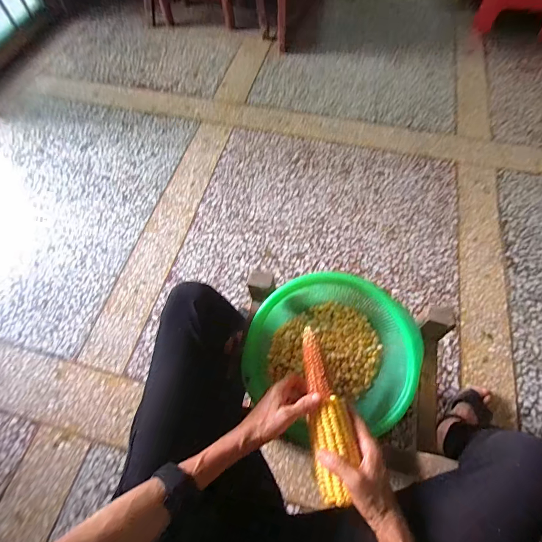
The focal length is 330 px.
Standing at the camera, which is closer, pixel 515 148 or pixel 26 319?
pixel 26 319

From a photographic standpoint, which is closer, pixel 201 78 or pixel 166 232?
pixel 166 232

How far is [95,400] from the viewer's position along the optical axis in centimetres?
89.0

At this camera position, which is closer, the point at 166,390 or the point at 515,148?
the point at 166,390

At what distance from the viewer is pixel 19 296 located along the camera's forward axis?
1.020 m

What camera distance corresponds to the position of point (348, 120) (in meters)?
1.358

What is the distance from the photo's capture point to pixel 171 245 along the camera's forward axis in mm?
1095

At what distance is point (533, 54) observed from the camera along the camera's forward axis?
5.133ft

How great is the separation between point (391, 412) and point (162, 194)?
1047 millimetres

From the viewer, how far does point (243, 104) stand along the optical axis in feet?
4.706

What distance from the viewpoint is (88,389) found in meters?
0.905

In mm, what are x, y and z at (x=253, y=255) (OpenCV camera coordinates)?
(-57, -51, 1068)

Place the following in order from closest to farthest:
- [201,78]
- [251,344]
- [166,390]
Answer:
[166,390], [251,344], [201,78]

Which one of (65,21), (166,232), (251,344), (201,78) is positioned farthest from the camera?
(65,21)

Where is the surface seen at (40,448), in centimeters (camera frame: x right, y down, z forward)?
(-58.6, 45.2, 85.4)

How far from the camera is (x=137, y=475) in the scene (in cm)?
43.7

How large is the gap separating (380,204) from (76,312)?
1.053m

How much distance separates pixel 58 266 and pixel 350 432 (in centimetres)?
103.8

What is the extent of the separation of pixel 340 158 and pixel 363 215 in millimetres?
280

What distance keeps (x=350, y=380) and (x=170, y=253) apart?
736 millimetres

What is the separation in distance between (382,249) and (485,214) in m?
0.406

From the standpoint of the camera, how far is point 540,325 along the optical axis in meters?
0.936

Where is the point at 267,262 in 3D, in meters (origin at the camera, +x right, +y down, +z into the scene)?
(-0.010, -0.027, 1.051)
